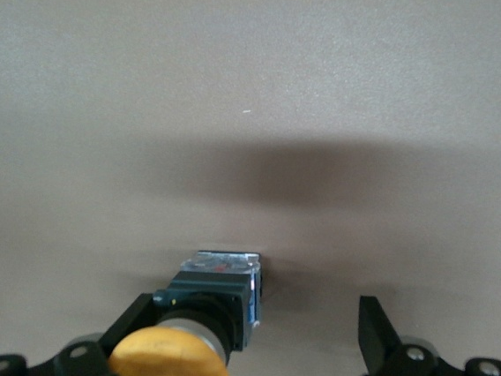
Query: Determine the left-right offset of the yellow button from the fingertips. Measure in centimeters. Digits only. Use signs: + is right.
Result: -2.4
